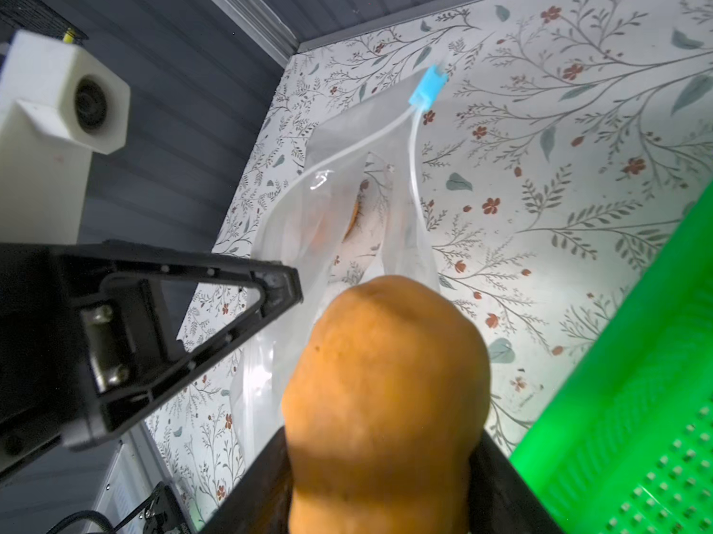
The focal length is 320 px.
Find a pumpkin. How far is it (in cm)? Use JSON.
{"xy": [385, 404], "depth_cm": 6.8}
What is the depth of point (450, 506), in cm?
7.0
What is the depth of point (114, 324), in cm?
11.7
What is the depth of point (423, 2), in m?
0.471
